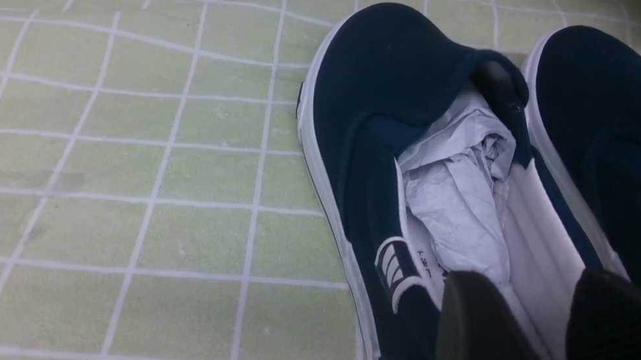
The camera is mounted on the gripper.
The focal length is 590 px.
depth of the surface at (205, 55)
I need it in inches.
14.6 inches
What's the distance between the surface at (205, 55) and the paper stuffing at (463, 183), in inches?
7.5 inches
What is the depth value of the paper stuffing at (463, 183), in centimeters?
26.7 centimeters
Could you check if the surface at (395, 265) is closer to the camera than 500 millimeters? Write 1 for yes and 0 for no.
1
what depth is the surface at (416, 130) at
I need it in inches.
10.2 inches
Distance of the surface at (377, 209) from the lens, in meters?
0.244 meters
